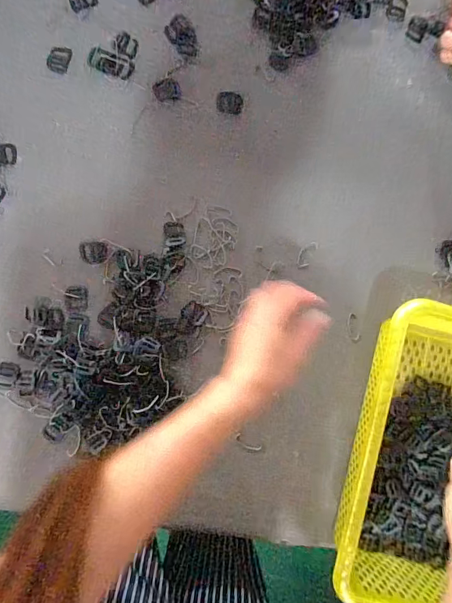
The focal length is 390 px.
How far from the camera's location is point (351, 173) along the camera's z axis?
0.533 m

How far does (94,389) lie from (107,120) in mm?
340

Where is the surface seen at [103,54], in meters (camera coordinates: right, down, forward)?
(-0.156, -0.314, 0.496)

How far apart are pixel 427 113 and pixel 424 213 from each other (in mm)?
135

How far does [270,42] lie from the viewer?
1.675ft

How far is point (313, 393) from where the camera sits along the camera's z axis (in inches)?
20.78

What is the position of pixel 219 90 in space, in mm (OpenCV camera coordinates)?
(-9, -274, 507)

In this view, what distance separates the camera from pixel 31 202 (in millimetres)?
490

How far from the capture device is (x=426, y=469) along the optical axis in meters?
0.517

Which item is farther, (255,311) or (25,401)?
(25,401)

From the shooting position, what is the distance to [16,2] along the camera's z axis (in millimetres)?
487

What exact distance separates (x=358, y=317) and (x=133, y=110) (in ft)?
1.313

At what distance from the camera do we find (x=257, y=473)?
51.8 cm

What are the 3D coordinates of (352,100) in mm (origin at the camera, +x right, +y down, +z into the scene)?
(171, -272, 528)

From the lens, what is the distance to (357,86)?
528 millimetres

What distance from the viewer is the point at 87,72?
0.496 meters

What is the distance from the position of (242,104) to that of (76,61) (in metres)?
0.218

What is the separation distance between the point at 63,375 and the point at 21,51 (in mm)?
406

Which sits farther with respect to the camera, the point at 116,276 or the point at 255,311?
the point at 116,276

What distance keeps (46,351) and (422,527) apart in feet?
1.758
